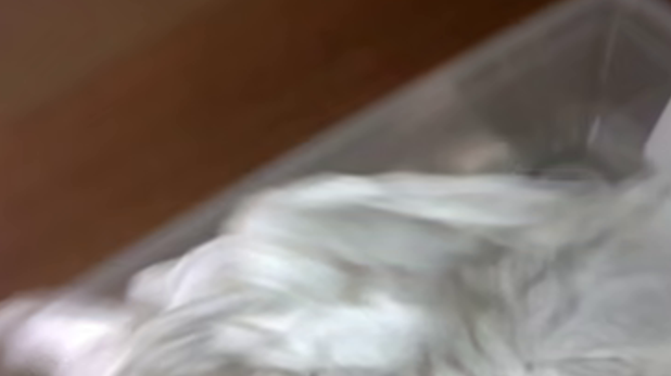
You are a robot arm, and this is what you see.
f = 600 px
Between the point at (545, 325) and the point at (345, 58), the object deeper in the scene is the point at (345, 58).
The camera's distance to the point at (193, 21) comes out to 17.6 inches.
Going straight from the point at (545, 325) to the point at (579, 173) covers 3.8 inches.
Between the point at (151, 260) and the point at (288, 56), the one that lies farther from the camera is the point at (288, 56).
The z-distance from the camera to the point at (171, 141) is 15.8 inches.
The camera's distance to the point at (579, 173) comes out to 12.4 inches.
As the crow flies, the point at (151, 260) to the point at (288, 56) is 8.6 inches.
